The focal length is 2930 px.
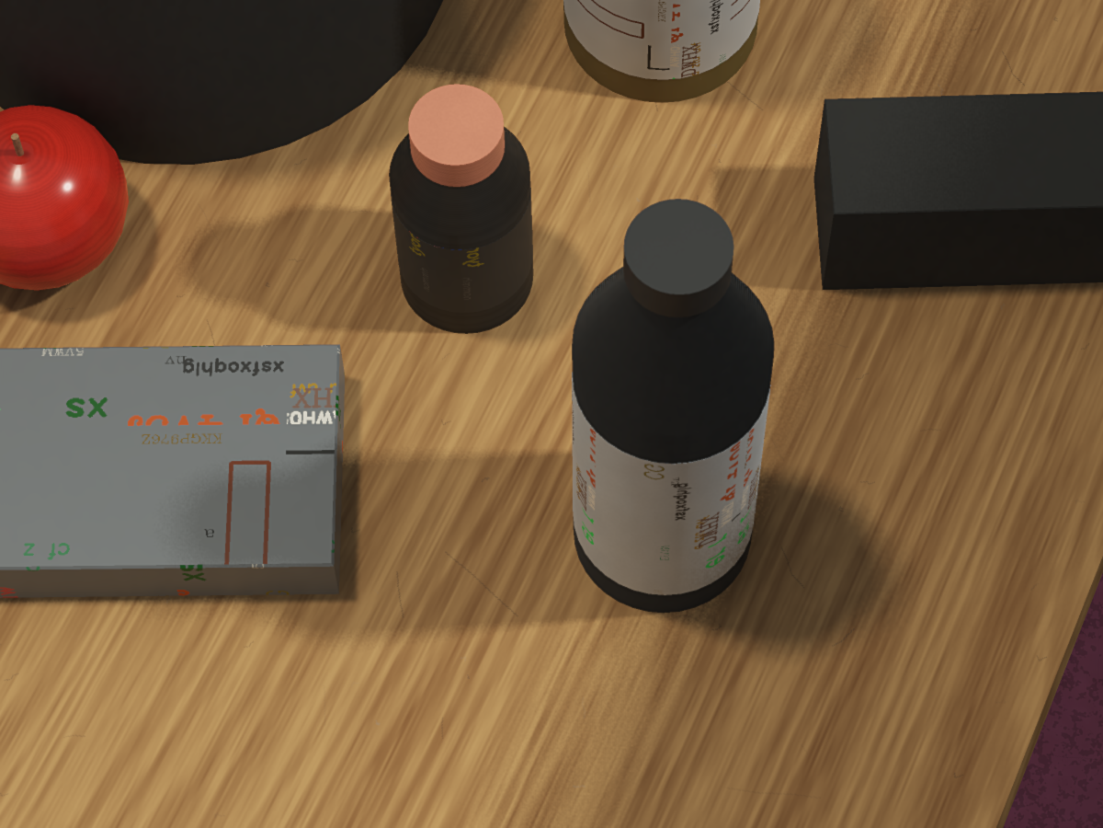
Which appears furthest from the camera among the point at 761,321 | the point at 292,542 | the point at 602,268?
the point at 602,268

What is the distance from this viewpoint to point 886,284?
3.291ft

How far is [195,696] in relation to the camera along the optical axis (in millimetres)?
941

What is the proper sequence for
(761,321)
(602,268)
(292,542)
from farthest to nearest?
(602,268) > (292,542) > (761,321)

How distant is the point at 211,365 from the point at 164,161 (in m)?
0.098

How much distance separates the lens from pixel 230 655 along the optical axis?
0.948 meters

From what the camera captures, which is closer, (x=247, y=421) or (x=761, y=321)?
(x=761, y=321)

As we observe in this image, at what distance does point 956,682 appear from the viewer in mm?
941

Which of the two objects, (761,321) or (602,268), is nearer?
(761,321)

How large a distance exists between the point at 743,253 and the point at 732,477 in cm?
15.6

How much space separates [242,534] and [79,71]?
16.9 cm

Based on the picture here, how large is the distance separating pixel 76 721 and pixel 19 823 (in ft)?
0.123

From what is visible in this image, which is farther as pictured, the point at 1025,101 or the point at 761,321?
the point at 1025,101

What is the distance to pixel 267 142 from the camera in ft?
3.373

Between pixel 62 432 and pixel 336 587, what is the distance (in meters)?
0.103

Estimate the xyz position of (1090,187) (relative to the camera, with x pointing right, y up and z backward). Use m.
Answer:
(0.177, 0.074, -0.963)

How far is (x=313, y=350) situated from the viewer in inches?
38.20

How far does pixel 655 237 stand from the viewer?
31.49 inches

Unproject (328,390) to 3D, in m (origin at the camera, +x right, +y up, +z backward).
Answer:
(-0.073, 0.008, -0.963)

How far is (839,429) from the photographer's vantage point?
982 mm

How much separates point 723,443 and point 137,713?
22.1 cm

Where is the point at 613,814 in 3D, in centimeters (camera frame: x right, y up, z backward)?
(2.0, -12.6, -92.2)

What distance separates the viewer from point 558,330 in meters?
1.000
